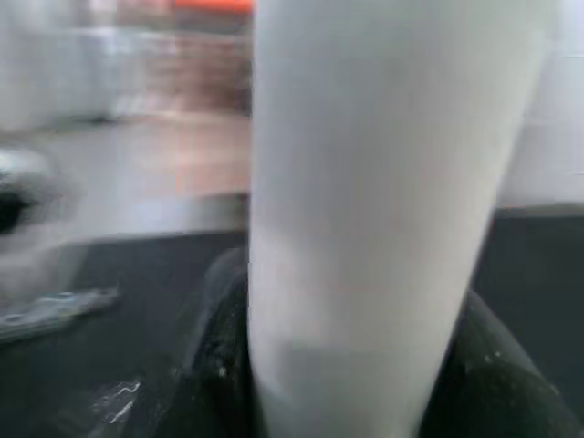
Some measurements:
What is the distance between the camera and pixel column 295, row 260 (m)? approx. 0.053 meters
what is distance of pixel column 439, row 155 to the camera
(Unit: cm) approx. 5.2 centimeters
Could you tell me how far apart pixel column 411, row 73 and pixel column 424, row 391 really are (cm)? approx. 4.9 centimeters
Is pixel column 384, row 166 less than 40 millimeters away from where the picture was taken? no
